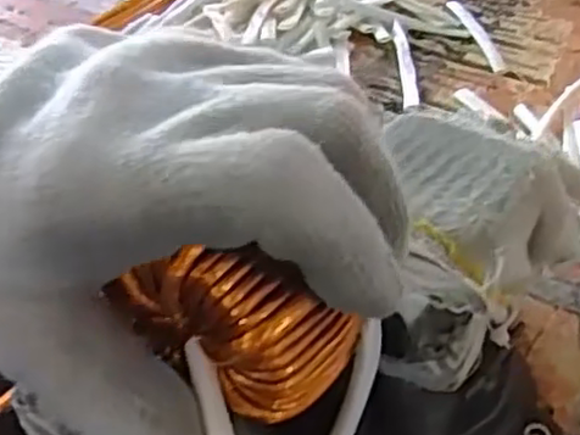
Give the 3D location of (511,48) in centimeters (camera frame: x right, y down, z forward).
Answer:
(16.5, -12.6, 59.4)

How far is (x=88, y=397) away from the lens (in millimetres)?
200

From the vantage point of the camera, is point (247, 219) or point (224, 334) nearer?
point (247, 219)

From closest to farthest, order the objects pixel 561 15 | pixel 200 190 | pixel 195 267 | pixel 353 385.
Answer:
pixel 200 190 < pixel 195 267 < pixel 353 385 < pixel 561 15

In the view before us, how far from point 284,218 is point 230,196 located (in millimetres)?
13

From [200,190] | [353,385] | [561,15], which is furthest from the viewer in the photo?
[561,15]

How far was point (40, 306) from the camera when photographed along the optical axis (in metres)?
0.203

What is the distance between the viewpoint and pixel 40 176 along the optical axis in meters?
0.187

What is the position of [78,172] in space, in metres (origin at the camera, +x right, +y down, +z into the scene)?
(-0.048, -0.010, 0.182)

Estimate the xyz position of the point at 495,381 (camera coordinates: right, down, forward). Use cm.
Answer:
(8.4, 6.7, 32.6)

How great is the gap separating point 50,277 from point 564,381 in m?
0.259

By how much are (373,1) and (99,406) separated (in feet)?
1.638

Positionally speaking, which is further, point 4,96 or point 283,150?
point 4,96

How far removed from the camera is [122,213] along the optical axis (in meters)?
0.179

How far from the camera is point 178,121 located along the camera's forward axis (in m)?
0.191

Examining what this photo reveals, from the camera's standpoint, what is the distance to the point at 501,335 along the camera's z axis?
32.7 centimetres

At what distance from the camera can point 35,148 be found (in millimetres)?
190

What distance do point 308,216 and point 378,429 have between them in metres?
0.165

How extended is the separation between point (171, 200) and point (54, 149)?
0.107 feet

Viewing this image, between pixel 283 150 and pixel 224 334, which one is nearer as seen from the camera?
pixel 283 150

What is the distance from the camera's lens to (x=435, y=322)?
9.50 inches

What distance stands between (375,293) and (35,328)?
0.283ft

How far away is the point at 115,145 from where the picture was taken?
7.23 inches
